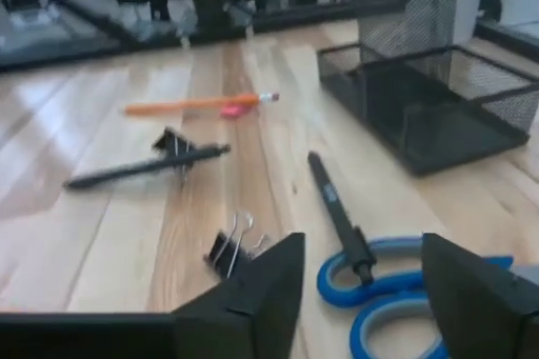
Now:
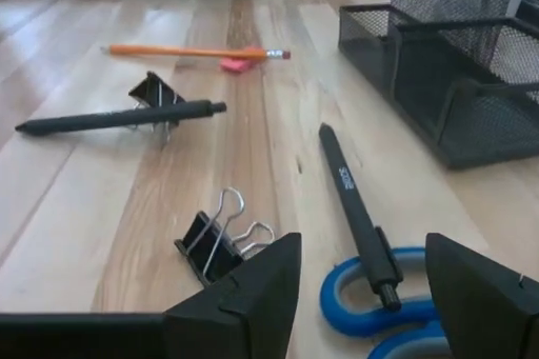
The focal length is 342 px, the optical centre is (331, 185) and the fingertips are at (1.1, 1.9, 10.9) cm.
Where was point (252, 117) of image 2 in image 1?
[251, 152]
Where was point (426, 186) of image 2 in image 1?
[398, 192]
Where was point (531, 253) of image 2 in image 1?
[484, 235]
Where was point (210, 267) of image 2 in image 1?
[231, 273]
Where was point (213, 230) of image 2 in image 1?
[231, 245]
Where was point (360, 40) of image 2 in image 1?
[336, 76]
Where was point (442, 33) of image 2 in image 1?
[405, 62]
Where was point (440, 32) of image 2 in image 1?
[404, 61]
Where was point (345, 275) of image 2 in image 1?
[334, 265]
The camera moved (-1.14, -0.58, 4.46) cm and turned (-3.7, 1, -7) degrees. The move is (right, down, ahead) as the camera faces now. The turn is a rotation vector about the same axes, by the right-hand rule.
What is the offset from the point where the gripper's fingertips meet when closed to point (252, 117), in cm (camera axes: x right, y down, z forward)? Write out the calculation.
In image 1: (251, 152)
Lens distortion: small
Without the rotation = (251, 152) rotated by (3.7, -1, 7) degrees = (250, 119)
Parallax in x = 250 − 252 = -2 px, too small to triangulate
Estimated depth ≈ 24.4 cm
Right of the camera = (x − centre x) × depth / focal length = (252 − 331) × 24.4 / 342 = -5.6 cm
Down from the camera = (y − centre y) × depth / focal length = (117 − 185) × 24.4 / 342 = -4.9 cm
Offset = (right, down, depth) − fingertips = (-5.6, -4.9, 24.4) − (1.1, 1.9, 10.9) = (-6.7, -6.8, 13.5) cm
Between the fingers? no
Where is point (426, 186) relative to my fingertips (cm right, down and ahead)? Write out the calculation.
In image 1: (398, 192)
Lens distortion: small
Without the rotation = (398, 192) rotated by (3.7, -1, 7) degrees = (392, 178)
Parallax in x = 392 − 426 = -34 px
Pixels from centre = 392 − 331 = 61 px
Depth = (focal length × move right − pixels from centre × move ahead) / parallax = (342 × (-1.14) − 61 × 4.46) / (-34) = (-389.88 − 272.06) / (-34) = -661.94 / (-34) = 19.5 cm
Right of the camera = (x − centre x) × depth / focal length = (426 − 331) × 19.5 / 342 = 5.4 cm
Down from the camera = (y − centre y) × depth / focal length = (186 − 185) × 19.5 / 342 = 0.1 cm
Offset = (right, down, depth) − fingertips = (5.4, 0.1, 19.5) − (1.1, 1.9, 10.9) = (4.3, -1.8, 8.6) cm
Between the fingers? no
